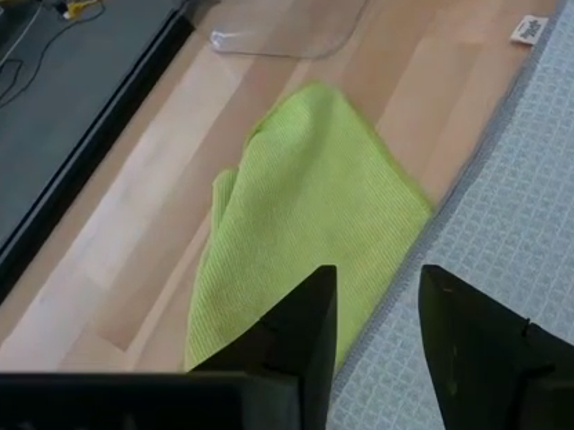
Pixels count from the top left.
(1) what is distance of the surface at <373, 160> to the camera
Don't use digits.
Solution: twenty-nine centimetres
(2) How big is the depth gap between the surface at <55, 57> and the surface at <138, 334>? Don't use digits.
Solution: two hundred twenty-nine centimetres
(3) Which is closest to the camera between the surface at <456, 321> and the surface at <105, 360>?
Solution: the surface at <456, 321>
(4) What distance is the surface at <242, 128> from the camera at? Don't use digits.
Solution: thirty-six centimetres
